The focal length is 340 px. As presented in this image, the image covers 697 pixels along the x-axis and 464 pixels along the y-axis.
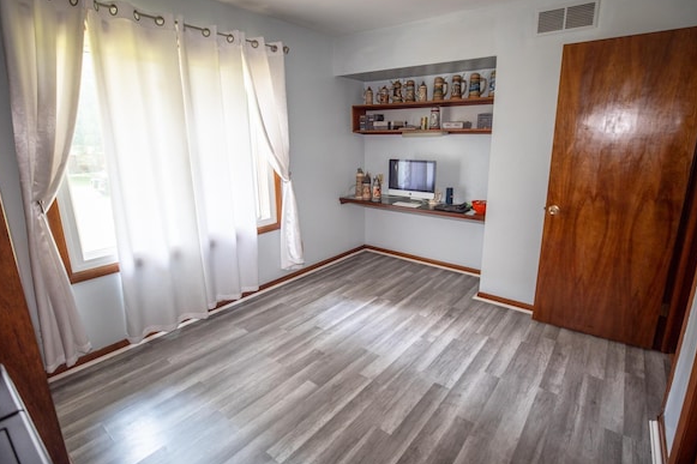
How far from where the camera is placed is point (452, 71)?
3271 mm

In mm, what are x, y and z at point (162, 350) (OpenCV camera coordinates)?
(-1282, 818, 2420)

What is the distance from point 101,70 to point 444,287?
3.08 meters

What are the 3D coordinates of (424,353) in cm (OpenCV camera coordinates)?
(51, 81, 233)

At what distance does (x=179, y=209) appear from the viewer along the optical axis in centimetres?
245

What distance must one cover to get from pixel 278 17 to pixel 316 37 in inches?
19.8

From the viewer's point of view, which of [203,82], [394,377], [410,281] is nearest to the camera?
[394,377]

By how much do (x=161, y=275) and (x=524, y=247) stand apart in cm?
277

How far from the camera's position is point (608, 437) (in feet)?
5.40

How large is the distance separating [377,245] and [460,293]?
1446 millimetres

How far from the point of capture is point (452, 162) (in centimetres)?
352

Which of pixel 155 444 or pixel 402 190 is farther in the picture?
pixel 402 190

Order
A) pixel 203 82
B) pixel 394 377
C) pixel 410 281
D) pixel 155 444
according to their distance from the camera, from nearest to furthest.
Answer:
pixel 155 444 → pixel 394 377 → pixel 203 82 → pixel 410 281

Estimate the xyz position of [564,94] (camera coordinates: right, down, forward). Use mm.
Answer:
(1454, -929, 2278)

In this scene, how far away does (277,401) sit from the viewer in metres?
1.94

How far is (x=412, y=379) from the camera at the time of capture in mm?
2077

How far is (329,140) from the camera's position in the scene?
12.1 feet

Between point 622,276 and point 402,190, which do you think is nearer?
point 622,276

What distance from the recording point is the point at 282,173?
3.14 m

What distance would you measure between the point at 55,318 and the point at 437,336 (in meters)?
2.40

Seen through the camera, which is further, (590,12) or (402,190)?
(402,190)

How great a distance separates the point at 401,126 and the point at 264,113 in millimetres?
1502

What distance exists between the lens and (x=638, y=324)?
2313 mm
